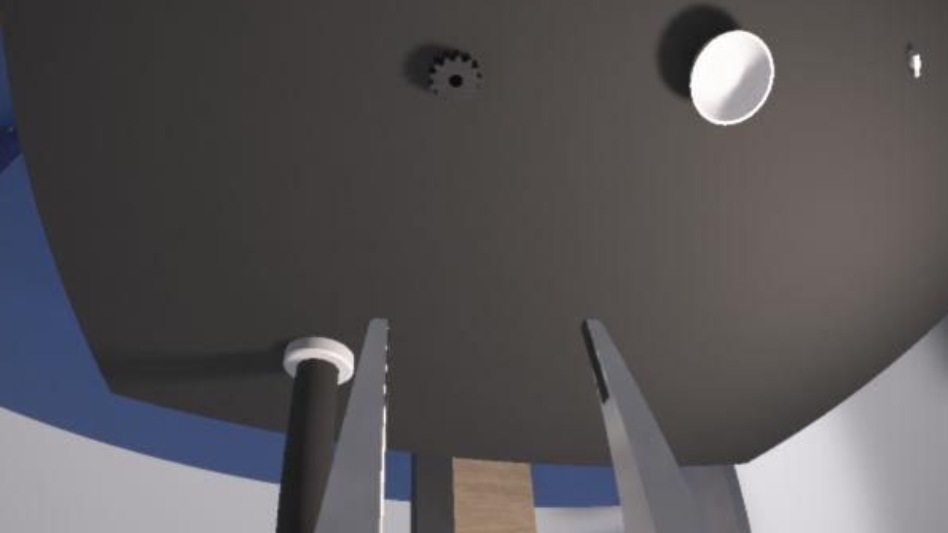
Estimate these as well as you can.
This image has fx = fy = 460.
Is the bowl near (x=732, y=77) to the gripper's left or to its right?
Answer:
Right
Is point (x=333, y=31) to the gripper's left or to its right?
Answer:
Left
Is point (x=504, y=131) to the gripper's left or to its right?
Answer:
Right
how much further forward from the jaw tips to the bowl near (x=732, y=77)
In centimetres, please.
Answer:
22.0 cm
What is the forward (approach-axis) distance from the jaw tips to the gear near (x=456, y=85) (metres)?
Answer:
0.216 m
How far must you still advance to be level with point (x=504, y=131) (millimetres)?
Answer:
230 mm
